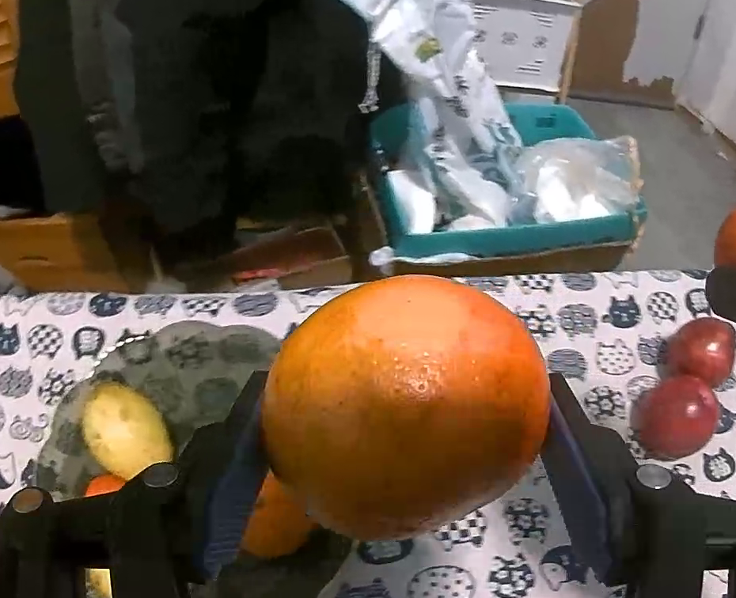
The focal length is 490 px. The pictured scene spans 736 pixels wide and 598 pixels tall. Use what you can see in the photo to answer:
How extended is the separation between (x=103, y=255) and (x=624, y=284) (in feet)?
2.608

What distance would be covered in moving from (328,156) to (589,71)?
1.382m

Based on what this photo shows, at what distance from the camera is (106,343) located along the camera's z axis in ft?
1.277

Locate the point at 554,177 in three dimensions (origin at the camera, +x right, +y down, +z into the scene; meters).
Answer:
(0.239, -0.154, 0.577)

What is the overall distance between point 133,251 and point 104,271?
0.224ft

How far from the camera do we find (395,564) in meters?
0.282

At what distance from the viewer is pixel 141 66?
1.409 feet

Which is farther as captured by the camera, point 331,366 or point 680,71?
point 680,71

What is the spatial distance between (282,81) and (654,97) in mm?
1684

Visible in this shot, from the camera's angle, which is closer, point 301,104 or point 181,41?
point 181,41

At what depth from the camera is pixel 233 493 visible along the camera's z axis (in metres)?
0.080

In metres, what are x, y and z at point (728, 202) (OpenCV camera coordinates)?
(1.143, -0.284, 1.212)

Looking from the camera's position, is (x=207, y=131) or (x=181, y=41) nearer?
(x=181, y=41)

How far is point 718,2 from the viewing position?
1193 millimetres

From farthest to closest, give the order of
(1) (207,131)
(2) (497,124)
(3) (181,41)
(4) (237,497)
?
(2) (497,124) > (1) (207,131) > (3) (181,41) > (4) (237,497)

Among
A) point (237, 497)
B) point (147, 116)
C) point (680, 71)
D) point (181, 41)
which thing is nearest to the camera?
point (237, 497)

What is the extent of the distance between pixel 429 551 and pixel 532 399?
24.5 cm

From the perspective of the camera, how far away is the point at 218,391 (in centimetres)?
38.1

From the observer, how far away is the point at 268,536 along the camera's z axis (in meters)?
0.265

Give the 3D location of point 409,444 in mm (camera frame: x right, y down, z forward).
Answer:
(7, 25, 81)

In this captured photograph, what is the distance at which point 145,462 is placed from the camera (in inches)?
11.87

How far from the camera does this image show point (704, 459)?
0.338 m

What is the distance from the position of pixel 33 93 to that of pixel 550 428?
2.135 ft
